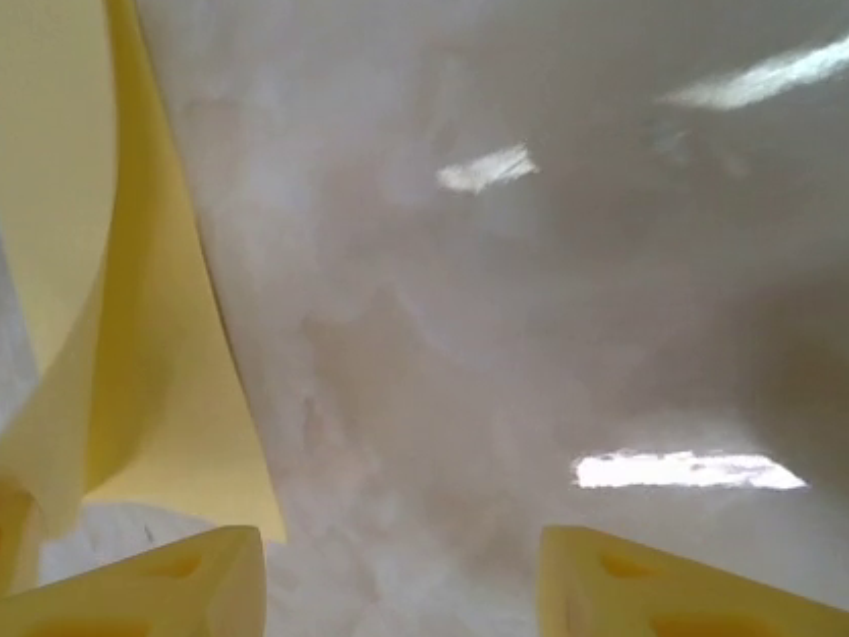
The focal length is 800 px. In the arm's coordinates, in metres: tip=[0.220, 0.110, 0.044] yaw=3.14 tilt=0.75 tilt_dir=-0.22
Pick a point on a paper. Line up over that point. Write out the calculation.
Paper: at (137, 416)
Spot straight below the gripper: (567, 442)
Offset right in the image ≈ -0.129 m
Offset up in the image ≈ -0.042 m, after correcting for the viewing angle (in raw pixels, the point is above the landing spot)
Image right, in the arm's axes = (cos(yaw), sin(yaw)) = (cos(3.14), sin(3.14)) = (-1.000, 0.002)
Image up, in the arm's axes = (-sin(yaw), cos(yaw)) = (-0.002, -1.000)
Move = offset right * image right + offset up * image up = -0.129 * (-1.000, 0.002) + (-0.042) * (-0.002, -1.000) = (0.129, 0.042) m
Goal = tip + move = (0.220, 0.110) + (0.129, 0.042) = (0.349, 0.152) m
Distance to move = sqrt(0.129^2 + 0.042^2) = 0.136 m
Lined up to begin with (within 0.02 m)? 0.136 >= 0.02, so no
